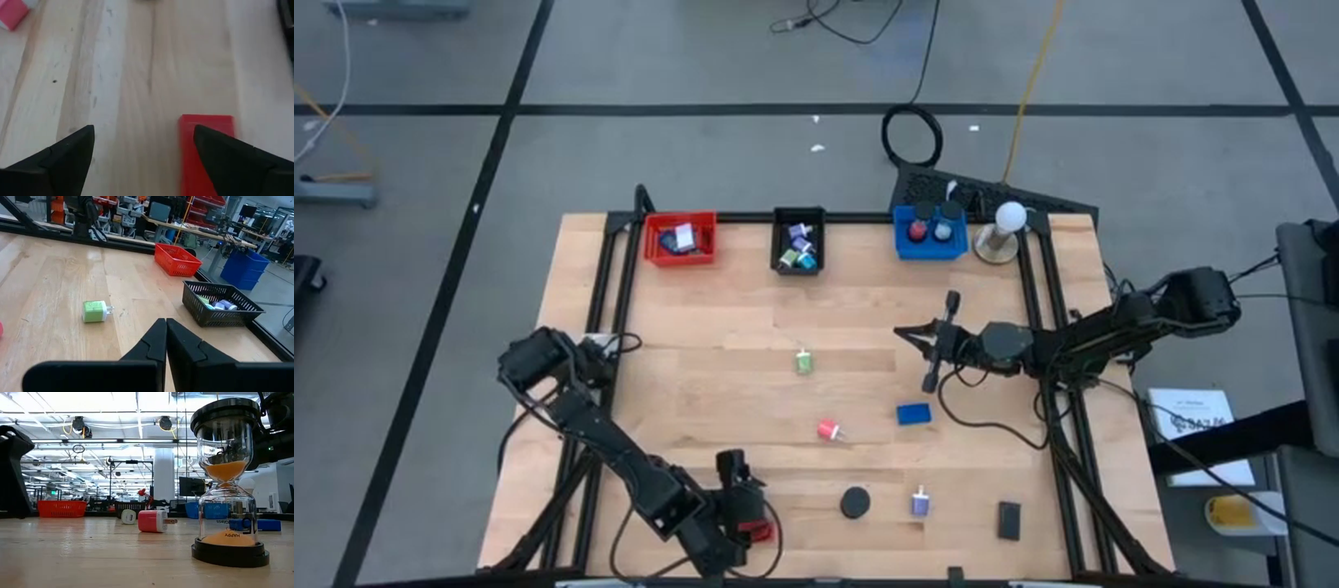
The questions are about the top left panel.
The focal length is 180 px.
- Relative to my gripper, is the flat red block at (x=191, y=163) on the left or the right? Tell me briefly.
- Should be right.
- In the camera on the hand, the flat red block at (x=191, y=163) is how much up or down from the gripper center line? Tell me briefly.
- 2.0 cm down in the tool frame.
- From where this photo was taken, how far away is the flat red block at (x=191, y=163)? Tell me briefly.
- That's 11.1 cm.
